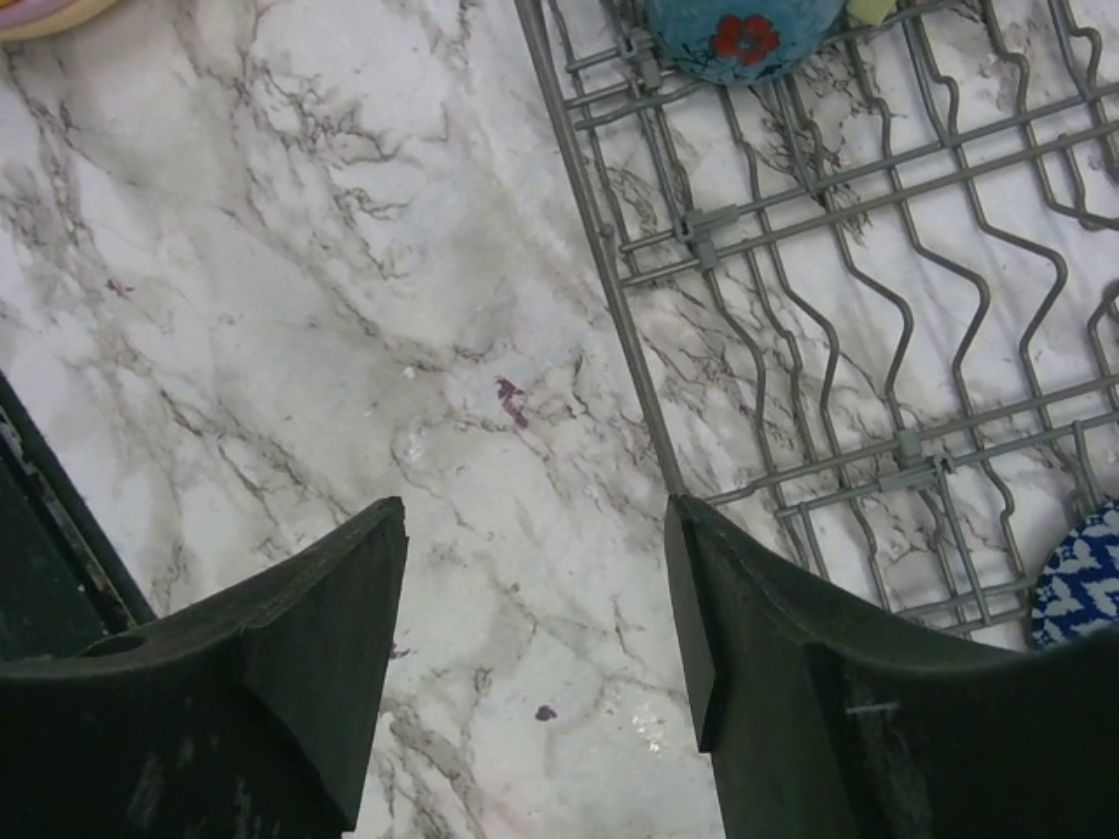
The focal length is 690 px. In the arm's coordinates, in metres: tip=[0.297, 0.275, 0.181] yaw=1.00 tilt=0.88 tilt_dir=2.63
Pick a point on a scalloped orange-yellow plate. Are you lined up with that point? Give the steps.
Scalloped orange-yellow plate: pixel (44, 30)
Where the gripper would land if it went straight down: (582, 470)
Gap right in the picture: about -0.244 m
Gap up in the picture: about 0.207 m
Picture right, in the arm's axes = (cos(yaw), sin(yaw)) = (cos(1.00), sin(1.00)) = (0.540, 0.841)
Picture up, in the arm's axes = (-sin(yaw), cos(yaw)) = (-0.841, 0.540)
Move = gap right * picture right + gap up * picture up = -0.244 * (0.540, 0.841) + 0.207 * (-0.841, 0.540) = (-0.306, -0.093) m
Goal = tip + move = (0.297, 0.275) + (-0.306, -0.093) = (-0.009, 0.182) m
Distance to move = sqrt((-0.306)^2 + (-0.093)^2) = 0.320 m
Lined up (within 0.02 m)? 0.320 >= 0.02, so no
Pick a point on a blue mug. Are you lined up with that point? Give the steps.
Blue mug: pixel (747, 42)
Where the gripper would land if it went straight down: (582, 470)
Gap right in the picture: about 0.069 m
Gap up in the picture: about 0.165 m
Picture right, in the arm's axes = (cos(yaw), sin(yaw)) = (cos(1.00), sin(1.00)) = (0.540, 0.841)
Picture up, in the arm's axes = (-sin(yaw), cos(yaw)) = (-0.841, 0.540)
Move = gap right * picture right + gap up * picture up = 0.069 * (0.540, 0.841) + 0.165 * (-0.841, 0.540) = (-0.102, 0.147) m
Goal = tip + move = (0.297, 0.275) + (-0.102, 0.147) = (0.195, 0.422) m
Distance to move = sqrt((-0.102)^2 + 0.147^2) = 0.179 m
Lined up (within 0.02 m)? 0.179 >= 0.02, so no
